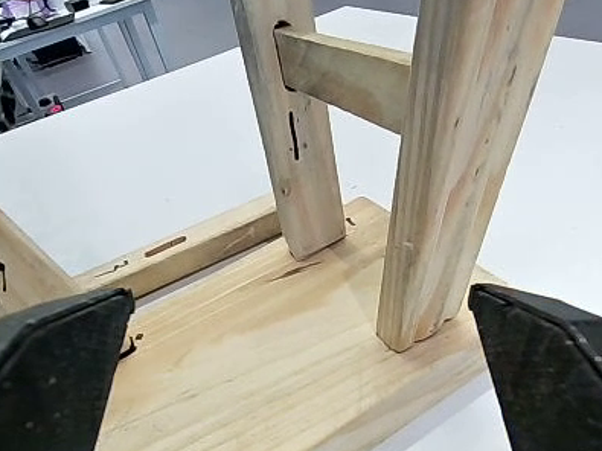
Does the spot at pixel (425, 61) appear closer to the camera than the spot at pixel (595, 153) in this picture? Reply YES or NO.

YES

How far do you reckon the spot at pixel (500, 326) is from the spot at pixel (313, 421) in centimetres?

11.7

Can you tell if the spot at pixel (334, 198) is closer to the camera than the spot at pixel (500, 326)? Reply YES or NO.

NO

I want to know how far the spot at pixel (438, 162) is from the camera. Measure in centimetres.

13.8

Is the spot at pixel (553, 396) farther from the camera than the spot at pixel (313, 421), or is it the other way around?

spot at pixel (313, 421)

